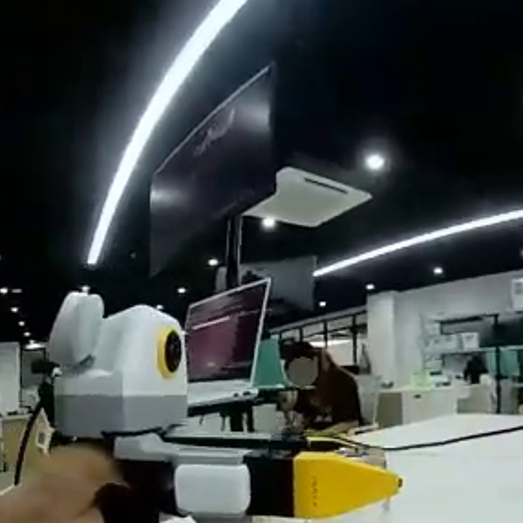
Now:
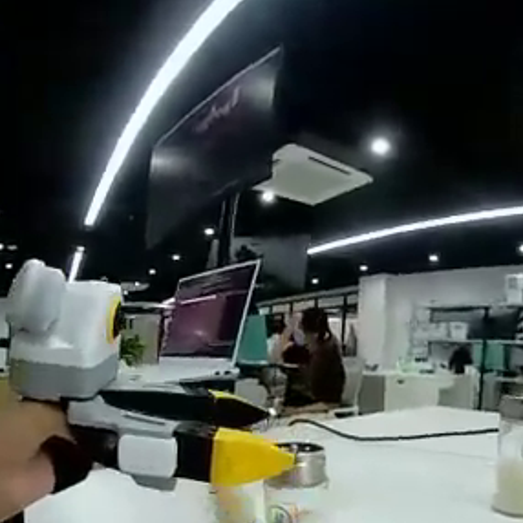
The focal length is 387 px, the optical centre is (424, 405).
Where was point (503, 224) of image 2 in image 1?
[505, 229]
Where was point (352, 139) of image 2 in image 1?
[346, 158]
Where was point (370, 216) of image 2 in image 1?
[372, 233]
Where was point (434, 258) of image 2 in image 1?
[439, 270]
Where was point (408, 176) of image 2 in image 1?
[407, 190]
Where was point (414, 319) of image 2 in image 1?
[424, 333]
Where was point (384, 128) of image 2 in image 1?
[378, 145]
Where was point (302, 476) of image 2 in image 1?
moved
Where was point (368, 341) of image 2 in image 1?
[380, 359]
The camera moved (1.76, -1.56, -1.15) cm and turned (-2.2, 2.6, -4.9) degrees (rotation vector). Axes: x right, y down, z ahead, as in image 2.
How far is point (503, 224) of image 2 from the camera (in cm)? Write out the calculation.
Match in image 1: (505, 229)
Lens distortion: too large to triangulate
Depth by eye ~ 476.4 cm
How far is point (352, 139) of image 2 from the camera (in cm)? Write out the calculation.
Match in image 1: (346, 158)
Lens distortion: too large to triangulate
Depth by eye ~ 272.7 cm
